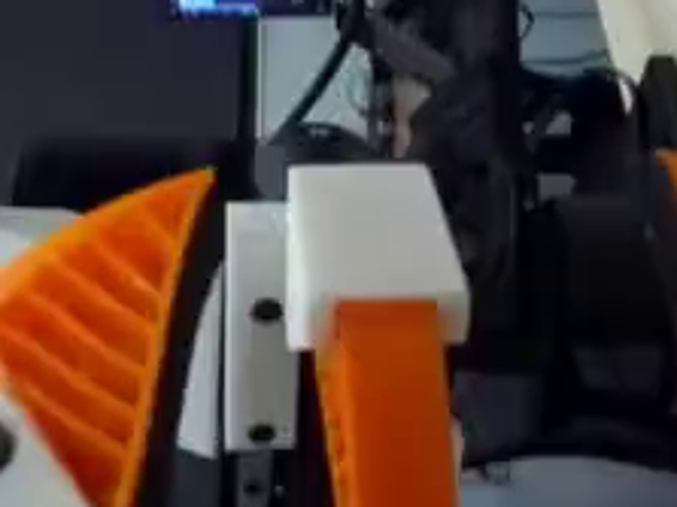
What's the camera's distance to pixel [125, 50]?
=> 2.0 m from the camera.
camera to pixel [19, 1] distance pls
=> Approximately 2.0 m.
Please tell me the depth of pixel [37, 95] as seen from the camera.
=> 1.9 m from the camera.
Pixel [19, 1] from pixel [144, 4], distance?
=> It's about 0.2 m.
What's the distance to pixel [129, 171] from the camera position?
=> It's 0.4 m away.
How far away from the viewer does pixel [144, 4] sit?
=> Around 2.0 m.
